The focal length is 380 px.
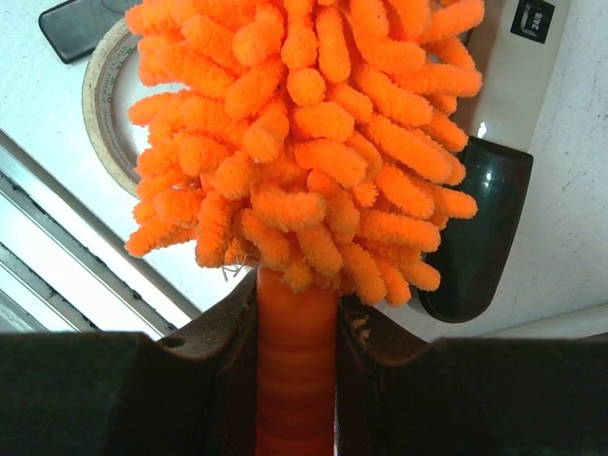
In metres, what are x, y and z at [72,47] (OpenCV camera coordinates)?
(-0.104, -0.083, 0.169)

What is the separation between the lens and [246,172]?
8.2 centimetres

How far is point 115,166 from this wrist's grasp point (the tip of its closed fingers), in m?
0.099

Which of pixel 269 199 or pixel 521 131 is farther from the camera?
pixel 521 131

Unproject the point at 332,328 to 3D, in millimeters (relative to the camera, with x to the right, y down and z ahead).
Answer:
(9, 28, 109)

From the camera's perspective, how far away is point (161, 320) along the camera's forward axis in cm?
19.5

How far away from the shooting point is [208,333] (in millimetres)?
85

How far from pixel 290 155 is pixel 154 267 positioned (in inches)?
5.06

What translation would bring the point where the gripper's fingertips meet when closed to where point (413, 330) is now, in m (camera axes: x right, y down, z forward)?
(0.058, 0.033, 0.042)

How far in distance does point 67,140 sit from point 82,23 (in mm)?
53

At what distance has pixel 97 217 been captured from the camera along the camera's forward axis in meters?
0.188

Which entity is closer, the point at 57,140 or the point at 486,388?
the point at 486,388

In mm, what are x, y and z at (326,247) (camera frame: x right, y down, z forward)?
(6, 4, 92)

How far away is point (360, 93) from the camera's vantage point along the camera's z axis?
0.091 metres

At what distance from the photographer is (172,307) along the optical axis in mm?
193

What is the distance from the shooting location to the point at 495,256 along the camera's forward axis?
0.416 ft

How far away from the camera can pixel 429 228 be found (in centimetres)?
9.9

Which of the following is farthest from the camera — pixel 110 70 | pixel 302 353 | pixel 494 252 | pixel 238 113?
pixel 110 70

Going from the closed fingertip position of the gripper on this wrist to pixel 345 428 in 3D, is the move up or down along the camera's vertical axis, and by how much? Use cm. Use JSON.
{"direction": "down", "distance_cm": 2.8}

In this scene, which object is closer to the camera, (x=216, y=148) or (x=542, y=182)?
(x=216, y=148)

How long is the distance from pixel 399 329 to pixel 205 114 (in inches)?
2.68

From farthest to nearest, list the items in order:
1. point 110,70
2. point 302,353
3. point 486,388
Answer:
point 110,70
point 302,353
point 486,388

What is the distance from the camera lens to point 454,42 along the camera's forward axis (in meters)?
0.099

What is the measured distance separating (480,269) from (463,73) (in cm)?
6.5

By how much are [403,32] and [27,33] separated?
0.181 metres

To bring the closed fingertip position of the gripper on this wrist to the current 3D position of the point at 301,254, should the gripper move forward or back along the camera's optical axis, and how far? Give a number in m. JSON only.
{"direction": "back", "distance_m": 0.051}

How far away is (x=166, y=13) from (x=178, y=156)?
0.034 metres
